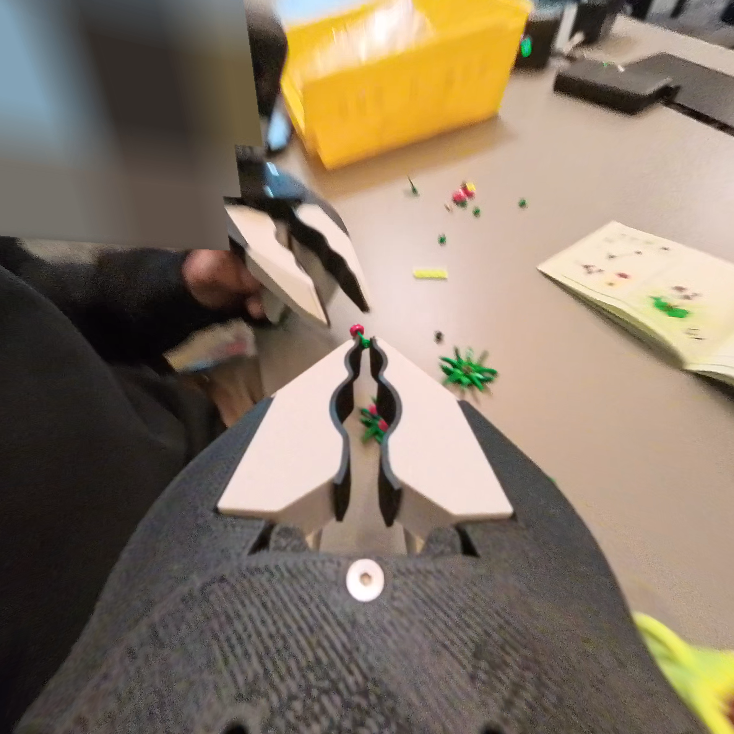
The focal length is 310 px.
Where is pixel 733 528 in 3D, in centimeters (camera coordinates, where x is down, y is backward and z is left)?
(9.3, -17.7, -21.0)

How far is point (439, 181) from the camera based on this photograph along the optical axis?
0.384 meters

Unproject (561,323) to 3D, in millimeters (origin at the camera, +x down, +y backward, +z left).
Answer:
(-37, -262, -165)

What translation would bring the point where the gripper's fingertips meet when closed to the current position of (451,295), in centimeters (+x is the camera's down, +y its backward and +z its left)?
(-5.3, -14.0, -8.0)

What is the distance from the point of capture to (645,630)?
0.478 ft

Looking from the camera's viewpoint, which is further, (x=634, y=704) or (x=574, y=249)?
(x=574, y=249)

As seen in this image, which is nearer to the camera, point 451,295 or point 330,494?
point 330,494

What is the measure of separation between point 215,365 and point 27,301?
0.521 ft

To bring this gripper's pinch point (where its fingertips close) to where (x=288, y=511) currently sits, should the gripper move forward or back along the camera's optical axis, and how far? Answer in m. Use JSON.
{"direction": "back", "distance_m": 0.089}

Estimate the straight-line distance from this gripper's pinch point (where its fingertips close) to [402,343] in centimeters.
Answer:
12.5

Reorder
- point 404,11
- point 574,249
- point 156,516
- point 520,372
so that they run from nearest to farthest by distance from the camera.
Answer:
point 156,516 < point 520,372 < point 574,249 < point 404,11

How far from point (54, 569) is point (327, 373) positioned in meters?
0.164

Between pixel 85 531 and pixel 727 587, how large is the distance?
33.9 centimetres

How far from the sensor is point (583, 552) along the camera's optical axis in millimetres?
57

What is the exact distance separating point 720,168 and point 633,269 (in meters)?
0.204

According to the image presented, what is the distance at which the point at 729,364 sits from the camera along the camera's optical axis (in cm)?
21.1

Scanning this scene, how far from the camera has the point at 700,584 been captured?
0.167 m

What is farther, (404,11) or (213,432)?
(404,11)

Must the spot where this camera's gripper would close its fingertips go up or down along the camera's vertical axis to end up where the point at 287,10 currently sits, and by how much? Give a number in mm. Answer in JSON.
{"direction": "up", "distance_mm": 714}

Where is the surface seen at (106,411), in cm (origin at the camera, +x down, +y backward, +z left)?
(3.0, -20.7, 17.5)

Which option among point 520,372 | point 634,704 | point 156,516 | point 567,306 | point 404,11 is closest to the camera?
point 634,704

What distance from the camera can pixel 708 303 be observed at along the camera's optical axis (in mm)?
236

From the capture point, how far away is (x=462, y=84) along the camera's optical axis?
0.396 metres

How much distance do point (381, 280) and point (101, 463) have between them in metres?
0.262

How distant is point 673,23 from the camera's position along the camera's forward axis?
1.994 m

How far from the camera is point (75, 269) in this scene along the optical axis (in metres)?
0.281
